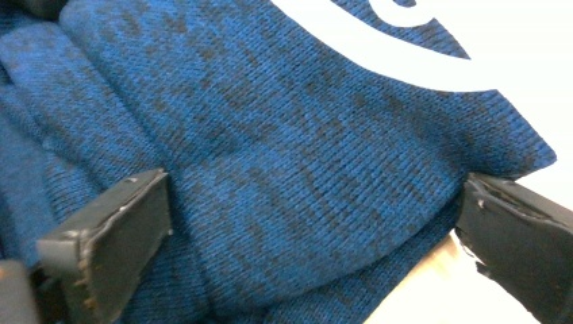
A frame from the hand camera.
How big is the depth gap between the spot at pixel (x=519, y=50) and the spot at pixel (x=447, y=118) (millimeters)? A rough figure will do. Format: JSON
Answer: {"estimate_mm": 43}
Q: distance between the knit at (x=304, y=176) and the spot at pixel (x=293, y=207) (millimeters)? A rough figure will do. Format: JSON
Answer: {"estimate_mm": 10}
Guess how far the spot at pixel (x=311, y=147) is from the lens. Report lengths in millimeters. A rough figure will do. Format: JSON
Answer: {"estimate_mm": 88}
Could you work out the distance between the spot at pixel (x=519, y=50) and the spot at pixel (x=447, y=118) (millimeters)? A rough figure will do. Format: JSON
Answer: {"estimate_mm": 78}
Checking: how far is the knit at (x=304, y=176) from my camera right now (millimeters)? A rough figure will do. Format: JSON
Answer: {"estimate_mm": 86}
